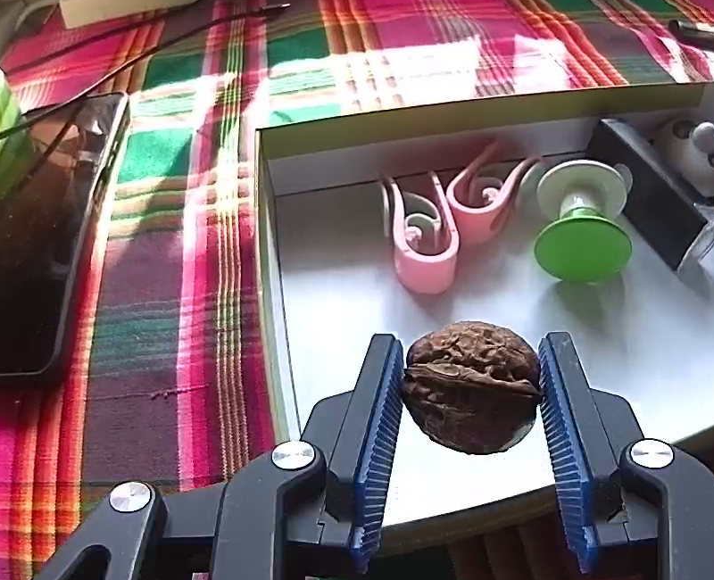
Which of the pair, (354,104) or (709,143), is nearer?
(709,143)

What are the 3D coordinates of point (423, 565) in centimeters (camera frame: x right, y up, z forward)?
(1.5, -7.7, 14.0)

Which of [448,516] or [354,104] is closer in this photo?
[448,516]

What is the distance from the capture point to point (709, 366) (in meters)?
0.160

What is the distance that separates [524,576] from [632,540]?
0.085 m

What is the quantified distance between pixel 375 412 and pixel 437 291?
3.86 inches

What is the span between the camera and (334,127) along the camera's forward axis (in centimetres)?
20.0

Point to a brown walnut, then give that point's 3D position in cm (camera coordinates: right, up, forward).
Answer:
(469,389), at (2.2, -2.0, 10.7)

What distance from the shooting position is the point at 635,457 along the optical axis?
2.87 inches

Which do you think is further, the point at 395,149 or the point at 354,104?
the point at 354,104

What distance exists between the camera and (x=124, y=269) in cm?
20.9

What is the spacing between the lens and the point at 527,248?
0.648 feet

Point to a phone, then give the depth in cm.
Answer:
(31,236), 21.1 cm

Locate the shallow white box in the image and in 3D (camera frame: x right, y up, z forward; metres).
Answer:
(327,137), at (-0.012, 0.057, 0.203)

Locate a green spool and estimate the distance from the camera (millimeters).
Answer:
[580,227], 166 millimeters

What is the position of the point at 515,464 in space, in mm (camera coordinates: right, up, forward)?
(44, -52, 152)

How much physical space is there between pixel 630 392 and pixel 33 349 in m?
0.207

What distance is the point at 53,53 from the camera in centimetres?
32.6

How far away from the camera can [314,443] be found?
8.9cm

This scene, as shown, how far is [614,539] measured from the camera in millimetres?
64

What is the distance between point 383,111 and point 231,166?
0.078 meters
